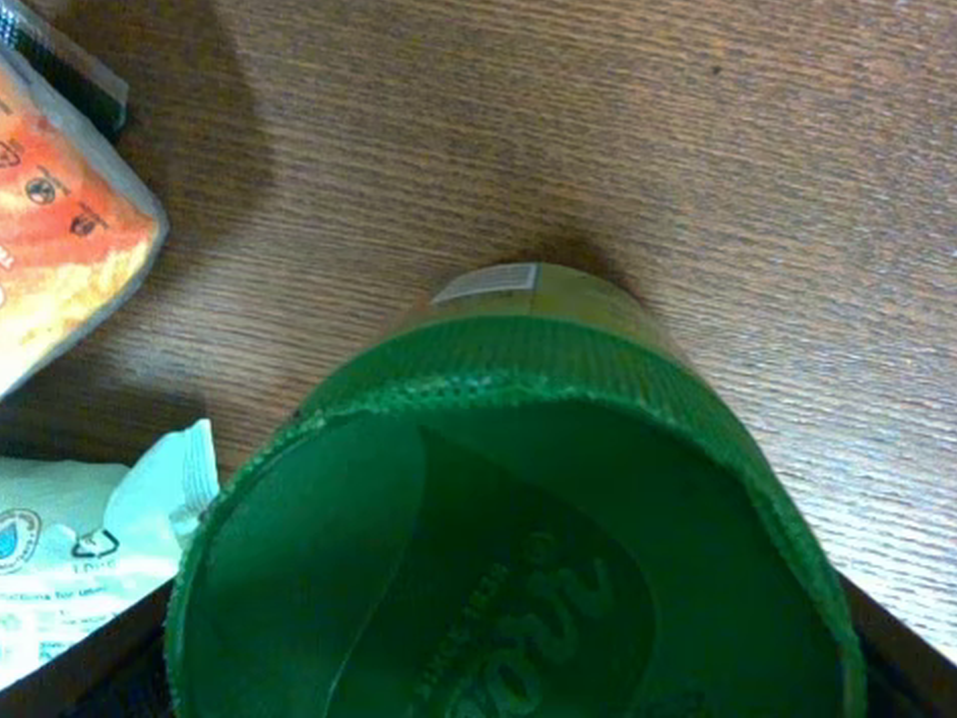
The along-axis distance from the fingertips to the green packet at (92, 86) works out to 7 cm.
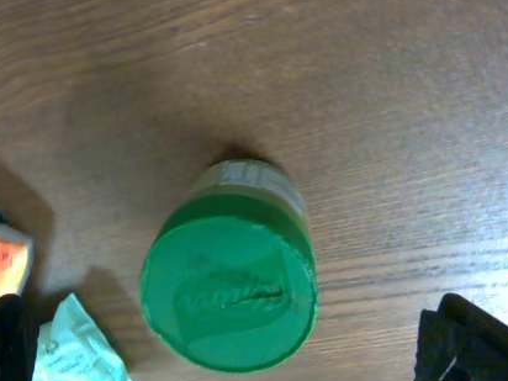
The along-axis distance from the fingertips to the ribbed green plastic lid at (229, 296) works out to 4 cm.
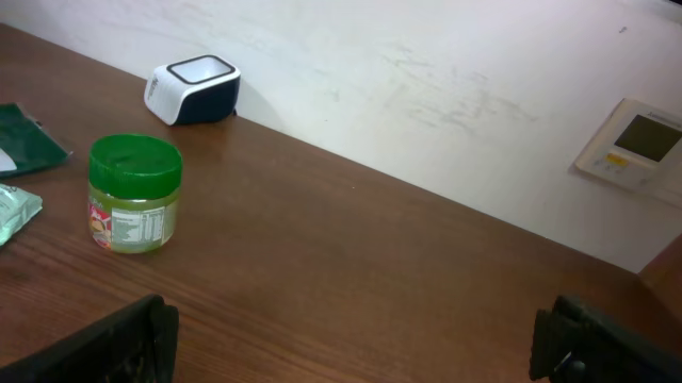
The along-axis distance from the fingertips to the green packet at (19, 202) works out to 17 cm.
